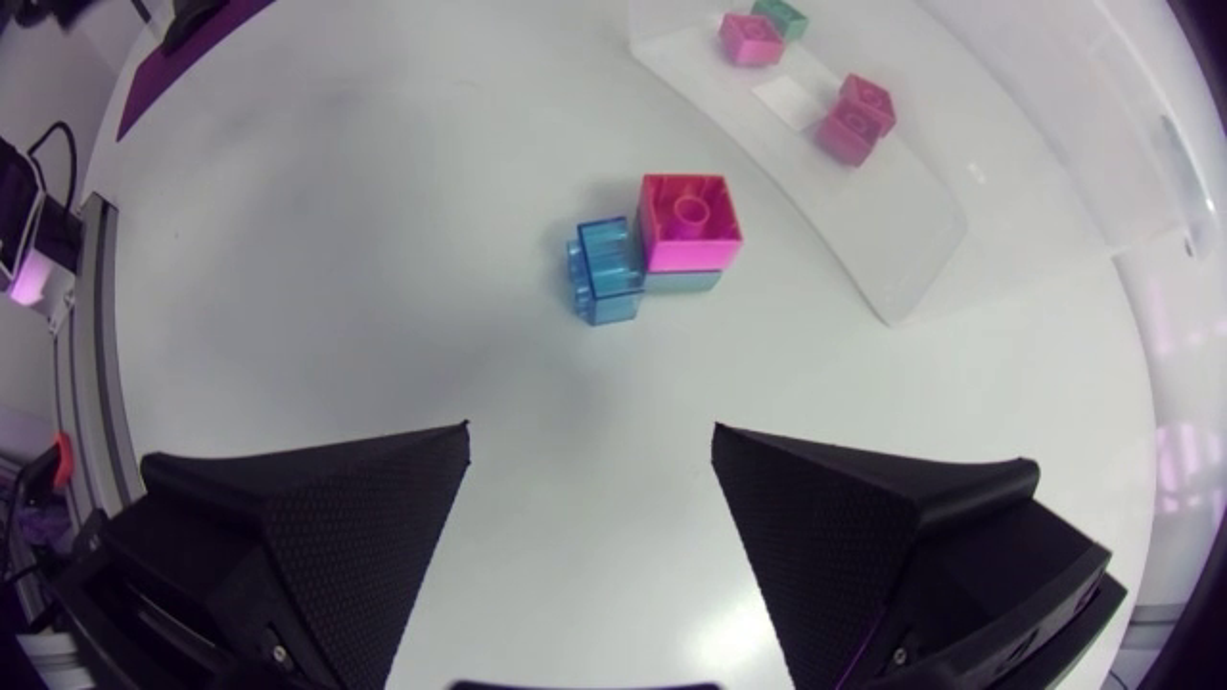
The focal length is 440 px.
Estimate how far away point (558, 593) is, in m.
0.148
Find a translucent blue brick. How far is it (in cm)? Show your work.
Position in the image: (606, 250)
Edge pixels: (569, 277), (643, 265)
Apparent size = √((643 - 569)² + (277 - 265)²) = 75 px
Physical size ≈ 2.8 cm
Distance from the camera = focal length · physical size / apparent size = 440 · 2.8 / 75 = 16.4 cm
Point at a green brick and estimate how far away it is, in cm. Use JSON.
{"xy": [798, 25], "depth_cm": 23.0}
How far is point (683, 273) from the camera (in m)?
0.164
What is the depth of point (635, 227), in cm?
17.3
